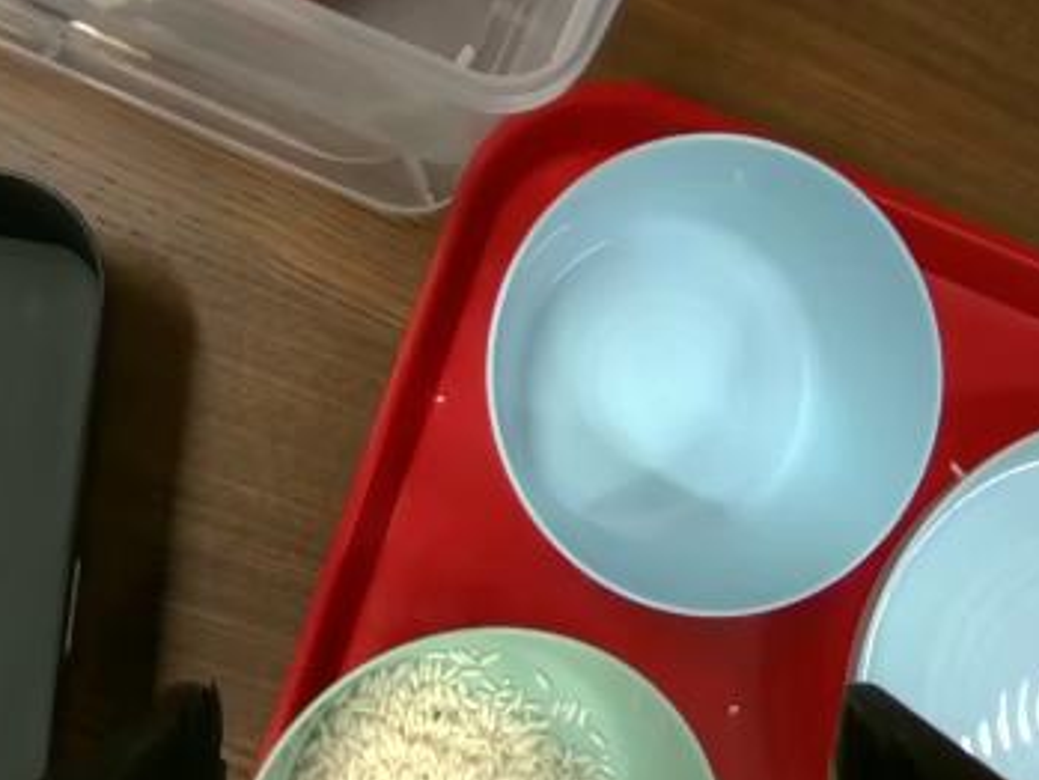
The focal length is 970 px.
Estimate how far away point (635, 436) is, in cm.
28.0
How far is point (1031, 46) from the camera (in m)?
0.32
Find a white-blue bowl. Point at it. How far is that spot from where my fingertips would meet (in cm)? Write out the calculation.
Where the fingertips would meet: pixel (526, 735), depth ≈ 9.5 cm
White-blue bowl: pixel (715, 358), depth ≈ 28.5 cm
Ahead = object depth - fingertip depth = 28.5 - 9.5 = 19.0 cm
Right of the fingertips ≈ 5.4 cm
Down from the fingertips ≈ -4.4 cm
Total distance = √(ahead² + right² + down²) = √(19.0² + 5.4² + (-4.4)²) = 20.2 cm
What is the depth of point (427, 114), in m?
0.26
